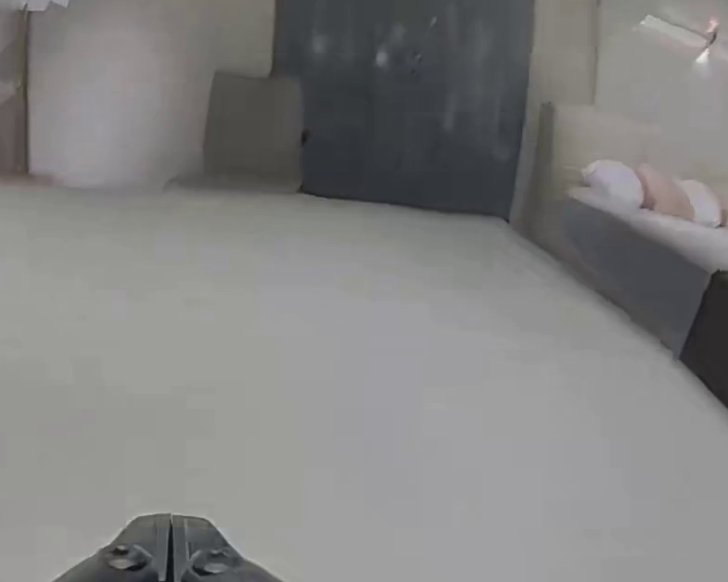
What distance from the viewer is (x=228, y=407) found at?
0.444 meters

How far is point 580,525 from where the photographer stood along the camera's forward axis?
0.386 m

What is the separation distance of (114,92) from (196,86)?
1.462 feet

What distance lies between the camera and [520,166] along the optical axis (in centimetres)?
302.7

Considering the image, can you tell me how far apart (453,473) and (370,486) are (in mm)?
77

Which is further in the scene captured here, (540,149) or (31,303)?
(540,149)

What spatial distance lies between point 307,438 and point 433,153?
8.798 feet

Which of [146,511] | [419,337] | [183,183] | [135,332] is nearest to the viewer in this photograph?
[146,511]

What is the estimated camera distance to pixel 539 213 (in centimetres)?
297.5

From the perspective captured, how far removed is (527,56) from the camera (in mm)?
2800

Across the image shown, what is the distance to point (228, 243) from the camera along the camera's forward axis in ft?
2.910

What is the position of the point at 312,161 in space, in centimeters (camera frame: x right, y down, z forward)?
(-26.1, -69.8, 281.0)

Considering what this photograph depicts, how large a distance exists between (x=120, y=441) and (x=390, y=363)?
1.000 feet

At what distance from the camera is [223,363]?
51.1 centimetres

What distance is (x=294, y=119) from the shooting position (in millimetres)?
1893

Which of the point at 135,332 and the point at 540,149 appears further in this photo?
the point at 540,149

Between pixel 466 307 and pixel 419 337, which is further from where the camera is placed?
pixel 466 307

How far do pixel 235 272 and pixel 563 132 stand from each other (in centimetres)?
253.6

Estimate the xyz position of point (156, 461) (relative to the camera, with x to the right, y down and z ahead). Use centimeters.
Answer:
(-14.9, 13.0, 35.7)

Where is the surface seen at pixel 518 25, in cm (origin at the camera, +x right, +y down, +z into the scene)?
(96.3, -144.5, 273.3)

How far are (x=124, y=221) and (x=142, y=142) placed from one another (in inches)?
75.32

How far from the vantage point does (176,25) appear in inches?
94.69

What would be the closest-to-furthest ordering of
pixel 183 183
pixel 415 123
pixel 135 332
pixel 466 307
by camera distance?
pixel 135 332
pixel 466 307
pixel 183 183
pixel 415 123
